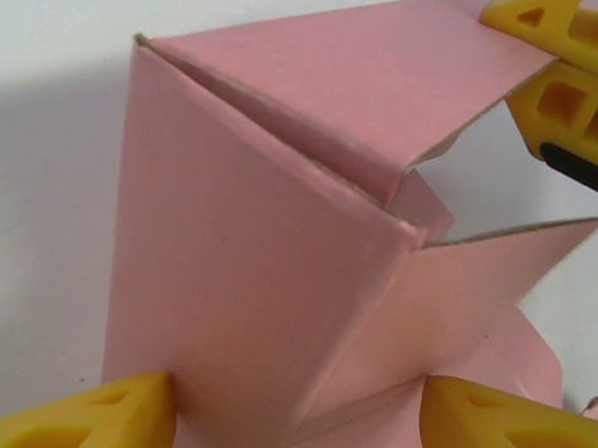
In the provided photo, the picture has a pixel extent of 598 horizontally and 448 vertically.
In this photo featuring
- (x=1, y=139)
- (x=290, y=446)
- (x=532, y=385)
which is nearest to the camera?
(x=290, y=446)

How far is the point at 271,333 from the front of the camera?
6.9cm

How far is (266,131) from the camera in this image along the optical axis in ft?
0.20

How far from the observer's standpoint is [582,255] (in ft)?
1.15

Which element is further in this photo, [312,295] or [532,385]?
[532,385]

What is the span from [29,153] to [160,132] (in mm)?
108

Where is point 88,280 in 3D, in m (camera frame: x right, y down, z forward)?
(-0.062, 0.017, 0.144)

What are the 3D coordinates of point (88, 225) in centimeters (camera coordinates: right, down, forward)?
(-6.6, 0.0, 15.3)

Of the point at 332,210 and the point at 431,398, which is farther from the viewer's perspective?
the point at 431,398

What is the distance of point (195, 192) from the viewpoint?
6.8cm

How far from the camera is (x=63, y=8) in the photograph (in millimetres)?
195

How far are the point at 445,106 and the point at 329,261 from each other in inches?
1.22

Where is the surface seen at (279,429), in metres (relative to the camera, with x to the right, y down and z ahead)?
(-0.003, 0.032, 0.077)

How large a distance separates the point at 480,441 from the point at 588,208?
0.41 meters

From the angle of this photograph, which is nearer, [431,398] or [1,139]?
[431,398]

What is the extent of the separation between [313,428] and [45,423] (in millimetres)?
41

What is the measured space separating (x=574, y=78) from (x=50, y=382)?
15.1cm

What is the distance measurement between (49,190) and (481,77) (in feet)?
0.42

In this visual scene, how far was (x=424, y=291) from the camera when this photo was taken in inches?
2.53

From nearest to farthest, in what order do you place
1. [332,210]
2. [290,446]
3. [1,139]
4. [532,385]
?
1. [332,210]
2. [290,446]
3. [1,139]
4. [532,385]

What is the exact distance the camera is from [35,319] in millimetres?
130

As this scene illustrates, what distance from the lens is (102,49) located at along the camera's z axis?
195 mm

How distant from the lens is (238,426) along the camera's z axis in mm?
83
